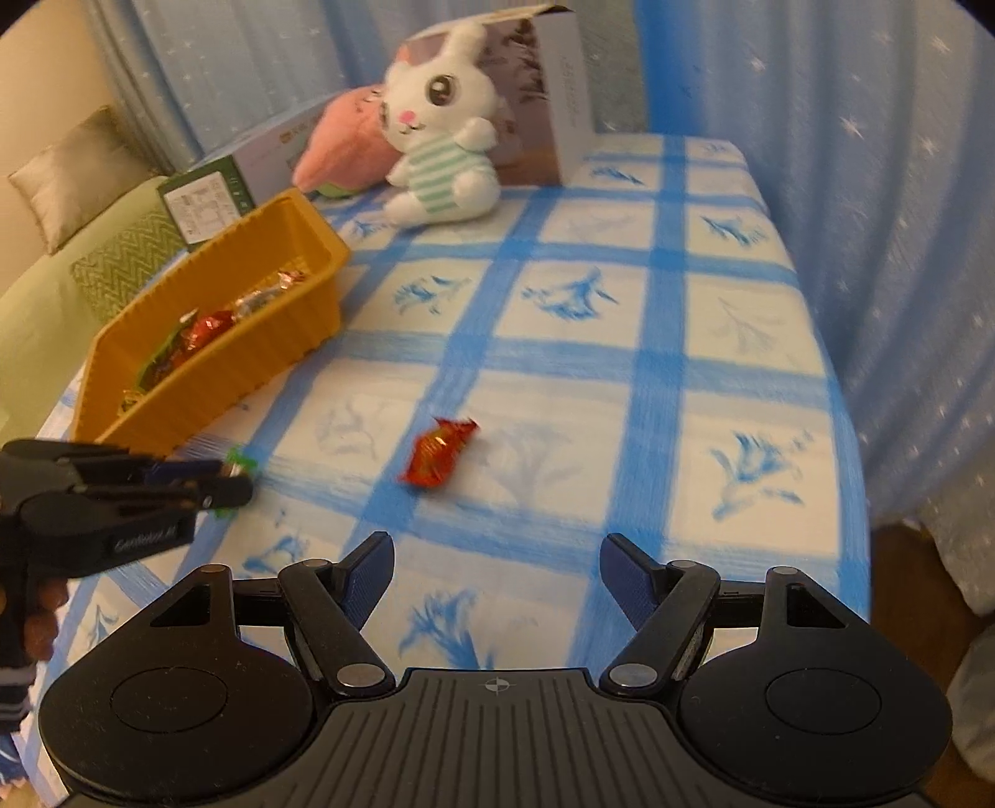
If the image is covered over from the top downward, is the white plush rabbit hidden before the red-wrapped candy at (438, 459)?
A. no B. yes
B

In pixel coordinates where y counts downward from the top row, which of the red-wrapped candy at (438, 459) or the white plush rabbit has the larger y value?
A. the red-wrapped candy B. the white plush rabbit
A

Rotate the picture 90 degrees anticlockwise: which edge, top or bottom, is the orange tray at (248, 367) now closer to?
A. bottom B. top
A

